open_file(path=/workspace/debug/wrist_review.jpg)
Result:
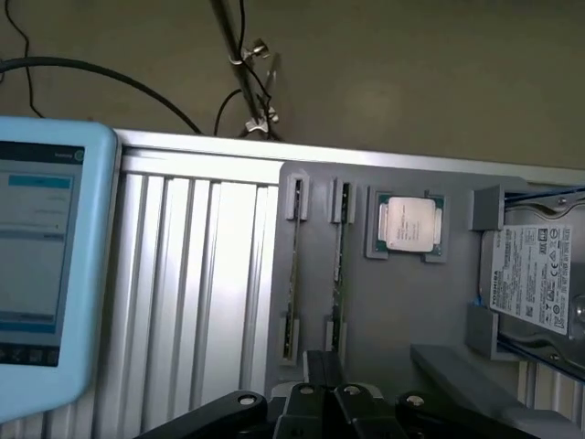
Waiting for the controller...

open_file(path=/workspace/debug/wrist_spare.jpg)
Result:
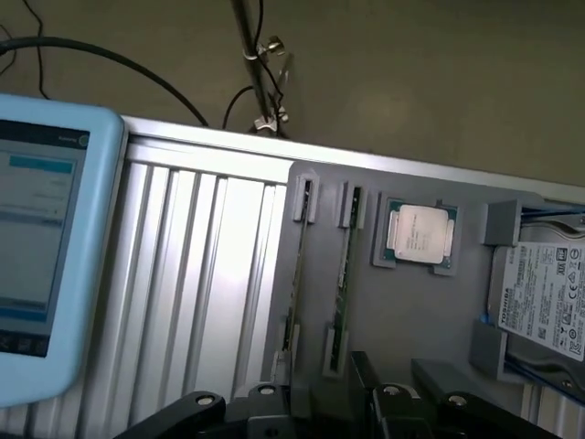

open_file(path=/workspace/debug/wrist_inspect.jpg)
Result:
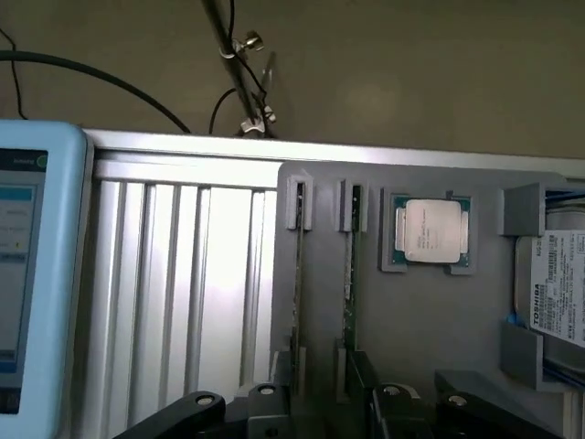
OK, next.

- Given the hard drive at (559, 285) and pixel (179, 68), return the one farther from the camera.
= pixel (179, 68)
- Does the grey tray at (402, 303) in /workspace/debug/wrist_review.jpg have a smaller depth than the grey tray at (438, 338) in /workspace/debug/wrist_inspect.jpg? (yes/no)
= No.
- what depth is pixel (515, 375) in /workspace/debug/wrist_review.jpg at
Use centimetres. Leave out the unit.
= 29.2
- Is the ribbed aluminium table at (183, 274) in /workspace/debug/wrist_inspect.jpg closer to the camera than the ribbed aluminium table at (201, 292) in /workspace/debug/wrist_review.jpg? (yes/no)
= Yes.
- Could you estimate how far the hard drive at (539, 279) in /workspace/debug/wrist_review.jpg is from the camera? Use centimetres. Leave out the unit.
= 21.9
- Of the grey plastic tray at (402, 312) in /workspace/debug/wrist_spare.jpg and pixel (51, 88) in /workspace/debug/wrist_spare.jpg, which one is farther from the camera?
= pixel (51, 88) in /workspace/debug/wrist_spare.jpg
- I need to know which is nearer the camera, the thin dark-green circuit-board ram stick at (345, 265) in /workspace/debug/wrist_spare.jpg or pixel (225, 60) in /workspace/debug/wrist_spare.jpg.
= thin dark-green circuit-board ram stick at (345, 265) in /workspace/debug/wrist_spare.jpg
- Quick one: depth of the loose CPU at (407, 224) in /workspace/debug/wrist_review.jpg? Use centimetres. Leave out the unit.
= 28.1
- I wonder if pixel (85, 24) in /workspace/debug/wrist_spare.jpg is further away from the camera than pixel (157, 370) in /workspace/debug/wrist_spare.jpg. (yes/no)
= Yes.
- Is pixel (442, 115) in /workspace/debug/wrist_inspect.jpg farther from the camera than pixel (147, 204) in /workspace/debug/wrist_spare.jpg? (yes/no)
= Yes.
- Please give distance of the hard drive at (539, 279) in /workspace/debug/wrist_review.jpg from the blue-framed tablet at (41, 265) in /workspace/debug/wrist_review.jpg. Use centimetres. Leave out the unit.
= 34.3
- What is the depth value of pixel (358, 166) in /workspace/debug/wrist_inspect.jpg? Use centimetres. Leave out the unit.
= 25.5
